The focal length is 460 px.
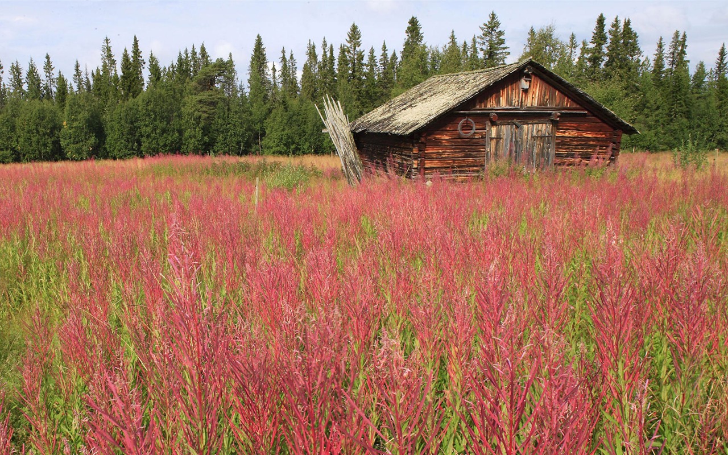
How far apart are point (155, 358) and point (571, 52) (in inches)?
2575

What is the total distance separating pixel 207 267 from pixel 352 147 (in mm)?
11313

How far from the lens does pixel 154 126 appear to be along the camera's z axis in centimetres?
3588

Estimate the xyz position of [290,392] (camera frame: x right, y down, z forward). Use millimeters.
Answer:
(-201, 449, 1246)

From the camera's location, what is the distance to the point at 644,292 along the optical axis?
2379mm

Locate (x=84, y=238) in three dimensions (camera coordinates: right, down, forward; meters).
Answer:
(-2.75, 0.11, 4.50)

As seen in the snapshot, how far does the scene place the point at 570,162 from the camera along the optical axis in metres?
15.3

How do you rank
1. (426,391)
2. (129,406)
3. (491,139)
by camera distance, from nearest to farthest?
(426,391), (129,406), (491,139)

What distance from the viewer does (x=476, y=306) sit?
2.83 meters

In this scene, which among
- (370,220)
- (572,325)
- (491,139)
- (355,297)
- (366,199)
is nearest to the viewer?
(355,297)

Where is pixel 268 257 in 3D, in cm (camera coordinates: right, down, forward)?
(-79, 25, 378)

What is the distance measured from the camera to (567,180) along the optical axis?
8602 mm

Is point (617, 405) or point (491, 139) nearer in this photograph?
point (617, 405)

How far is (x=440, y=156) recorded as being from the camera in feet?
47.1

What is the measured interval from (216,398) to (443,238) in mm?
2296

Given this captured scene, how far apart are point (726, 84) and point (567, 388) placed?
5270 cm

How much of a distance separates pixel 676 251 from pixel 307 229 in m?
2.92

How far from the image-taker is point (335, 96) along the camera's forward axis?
2167 inches

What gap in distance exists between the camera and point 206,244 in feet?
14.3

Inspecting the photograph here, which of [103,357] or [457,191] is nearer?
[103,357]

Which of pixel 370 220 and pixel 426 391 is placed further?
pixel 370 220

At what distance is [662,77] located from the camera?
171 ft

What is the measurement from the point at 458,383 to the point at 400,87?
5340 cm
